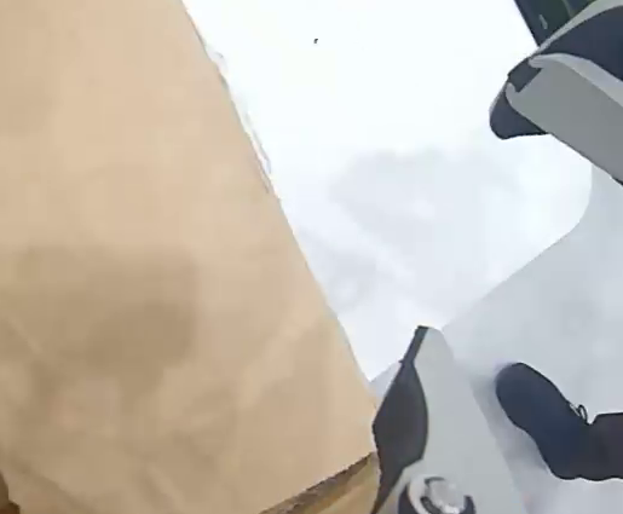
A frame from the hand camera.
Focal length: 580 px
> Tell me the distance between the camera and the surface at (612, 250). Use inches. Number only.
58.0
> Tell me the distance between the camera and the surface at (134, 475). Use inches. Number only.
6.8
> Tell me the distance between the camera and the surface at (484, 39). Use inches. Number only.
18.4
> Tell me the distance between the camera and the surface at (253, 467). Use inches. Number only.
7.1
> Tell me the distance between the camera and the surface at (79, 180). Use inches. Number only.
6.6
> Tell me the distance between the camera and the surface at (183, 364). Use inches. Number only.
6.9
